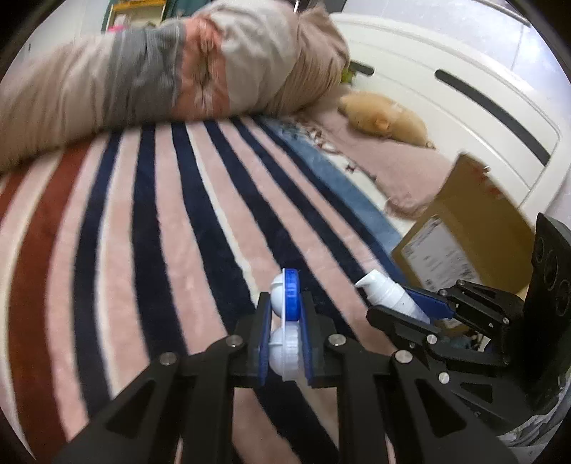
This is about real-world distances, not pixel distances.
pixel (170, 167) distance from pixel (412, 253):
34.9 cm.
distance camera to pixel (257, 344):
7.7 cm.
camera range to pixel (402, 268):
26.2 cm.
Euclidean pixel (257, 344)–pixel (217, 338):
8.9 cm.
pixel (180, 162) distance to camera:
28.6 cm.
